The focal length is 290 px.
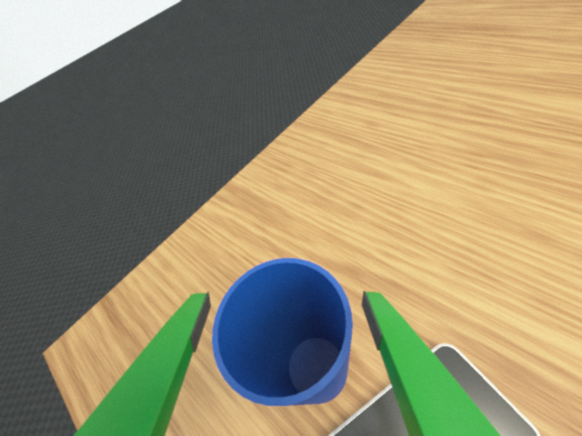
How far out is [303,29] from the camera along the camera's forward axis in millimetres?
2496

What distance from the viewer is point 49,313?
126.1 centimetres

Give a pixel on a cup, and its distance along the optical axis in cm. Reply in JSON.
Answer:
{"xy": [284, 334], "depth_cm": 21.3}

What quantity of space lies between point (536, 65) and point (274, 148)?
36.5 cm

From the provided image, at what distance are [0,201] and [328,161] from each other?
2.509 meters

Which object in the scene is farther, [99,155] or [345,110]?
[99,155]

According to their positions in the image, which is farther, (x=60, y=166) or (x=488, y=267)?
(x=60, y=166)

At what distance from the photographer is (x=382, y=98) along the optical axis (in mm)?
418

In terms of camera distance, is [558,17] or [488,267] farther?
[558,17]

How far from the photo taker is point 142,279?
0.319m

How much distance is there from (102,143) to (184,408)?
233.9 centimetres

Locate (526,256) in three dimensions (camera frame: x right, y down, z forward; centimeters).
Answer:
(19.6, 3.2, 24.2)

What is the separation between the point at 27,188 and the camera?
6.361 ft

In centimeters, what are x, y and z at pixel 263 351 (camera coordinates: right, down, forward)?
(-1.8, 8.7, 18.8)

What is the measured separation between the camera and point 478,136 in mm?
333

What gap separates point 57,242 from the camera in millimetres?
1533

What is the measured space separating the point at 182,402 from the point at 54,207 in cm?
201.7

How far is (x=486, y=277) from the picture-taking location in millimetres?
239
